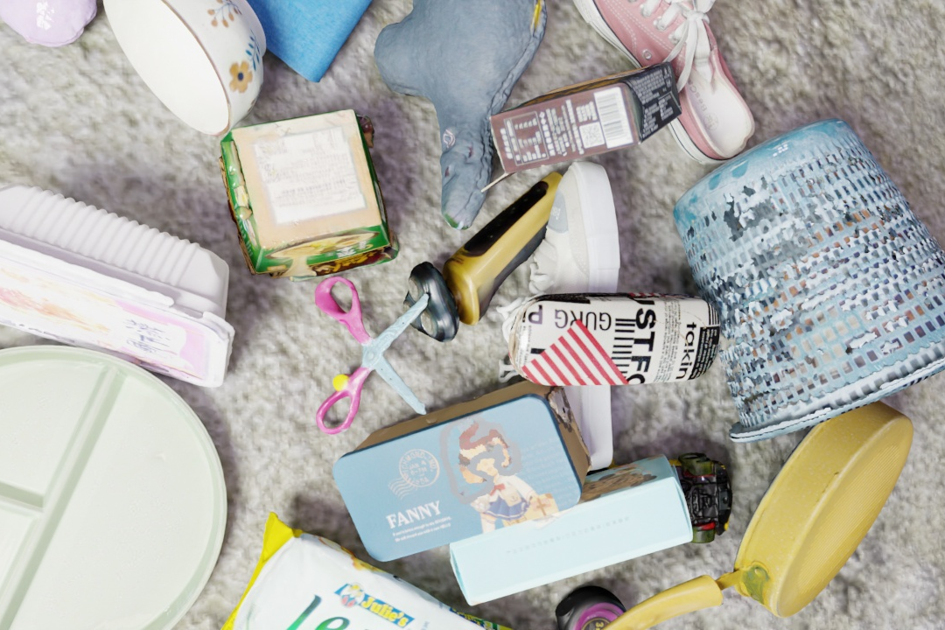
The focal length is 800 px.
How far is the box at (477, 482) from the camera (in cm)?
57.8
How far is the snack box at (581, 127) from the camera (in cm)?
58.1
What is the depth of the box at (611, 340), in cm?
56.0
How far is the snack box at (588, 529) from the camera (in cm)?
60.3
